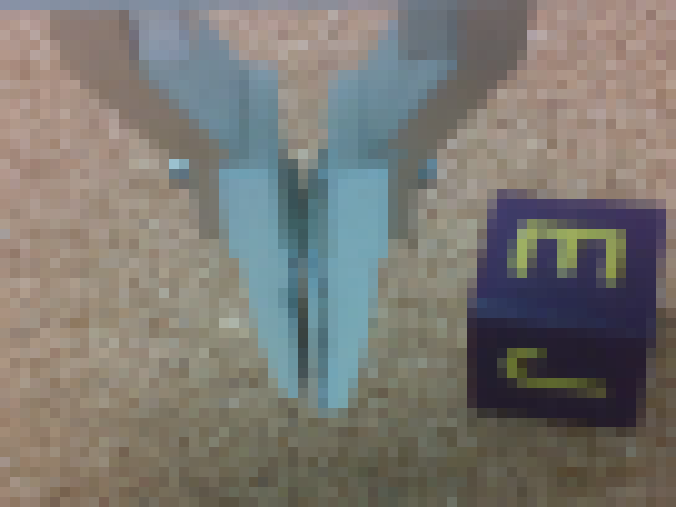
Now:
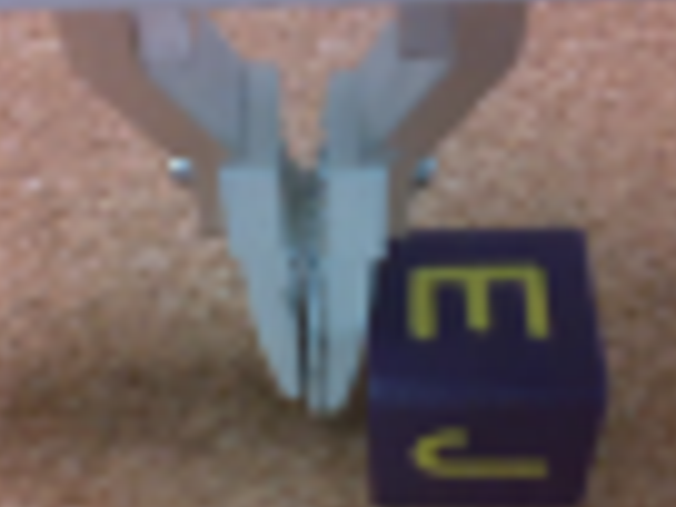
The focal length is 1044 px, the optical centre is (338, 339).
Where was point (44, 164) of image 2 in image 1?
[307, 138]
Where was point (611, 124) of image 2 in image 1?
out of view
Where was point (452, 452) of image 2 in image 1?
moved
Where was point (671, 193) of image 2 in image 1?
out of view
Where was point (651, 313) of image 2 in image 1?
out of view
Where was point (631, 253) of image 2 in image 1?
out of view
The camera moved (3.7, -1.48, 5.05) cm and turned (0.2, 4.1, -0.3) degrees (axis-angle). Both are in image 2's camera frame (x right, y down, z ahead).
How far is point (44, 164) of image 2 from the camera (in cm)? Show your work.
Match in image 1: (307, 138)
Lens distortion: small
Corrected for the turn = (307, 138) rotated by (-0.2, -4.1, 0.3) degrees = (233, 140)
Parallax in x = 233 - 44 = 189 px
Pixels from centre = 233 - 338 = -105 px
Depth = (focal length * move right - pixels from centre * move ahead) / parallax = (1044 * 3.7 - (-105) * 5.05) / 189 = (3862.8 - (-530.25)) / 189 = 4393.05 / 189 = 23.2 cm
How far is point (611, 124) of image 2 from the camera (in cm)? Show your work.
Match in image 1: out of view, so can't triangulate
Depth by eye: about 23.4 cm
